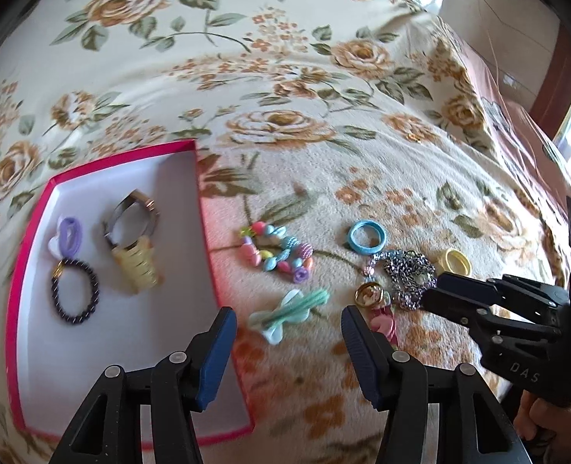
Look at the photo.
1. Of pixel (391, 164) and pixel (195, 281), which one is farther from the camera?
pixel (391, 164)
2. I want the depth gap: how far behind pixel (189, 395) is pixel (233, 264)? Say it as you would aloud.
thirteen centimetres
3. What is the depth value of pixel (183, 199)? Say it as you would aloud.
twenty-two centimetres
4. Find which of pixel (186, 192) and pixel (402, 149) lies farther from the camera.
pixel (402, 149)
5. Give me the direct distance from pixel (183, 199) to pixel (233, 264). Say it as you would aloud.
nine centimetres
